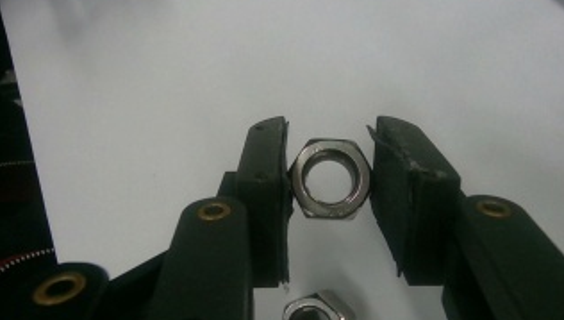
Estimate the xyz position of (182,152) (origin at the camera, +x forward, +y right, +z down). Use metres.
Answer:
(0.169, -0.042, -0.003)

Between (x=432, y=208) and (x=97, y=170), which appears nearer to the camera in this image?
(x=432, y=208)

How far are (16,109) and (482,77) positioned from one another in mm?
425

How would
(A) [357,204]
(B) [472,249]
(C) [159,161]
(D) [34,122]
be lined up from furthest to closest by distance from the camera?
(D) [34,122]
(C) [159,161]
(A) [357,204]
(B) [472,249]

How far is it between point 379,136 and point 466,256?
3.9cm

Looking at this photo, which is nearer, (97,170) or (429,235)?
(429,235)

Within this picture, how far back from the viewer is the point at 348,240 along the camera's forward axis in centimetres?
12.6

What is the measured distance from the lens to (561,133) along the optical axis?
0.343 ft

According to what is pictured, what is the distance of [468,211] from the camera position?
71mm

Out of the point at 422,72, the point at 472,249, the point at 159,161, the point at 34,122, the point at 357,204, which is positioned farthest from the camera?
the point at 34,122

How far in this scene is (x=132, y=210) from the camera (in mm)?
175

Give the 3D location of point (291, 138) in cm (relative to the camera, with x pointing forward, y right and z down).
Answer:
(14.6, 0.4, -0.8)

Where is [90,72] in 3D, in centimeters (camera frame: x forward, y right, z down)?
(21.5, -10.3, -4.7)

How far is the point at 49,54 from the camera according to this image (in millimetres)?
239

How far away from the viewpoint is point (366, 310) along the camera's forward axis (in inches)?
4.65

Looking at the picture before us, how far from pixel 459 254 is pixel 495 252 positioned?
1.2 centimetres

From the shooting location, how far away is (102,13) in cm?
22.3

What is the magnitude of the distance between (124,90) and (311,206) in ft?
0.472

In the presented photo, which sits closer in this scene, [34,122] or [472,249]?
[472,249]

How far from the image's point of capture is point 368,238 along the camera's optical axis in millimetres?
123

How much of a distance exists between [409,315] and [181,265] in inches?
3.12

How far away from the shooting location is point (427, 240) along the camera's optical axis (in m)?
0.077
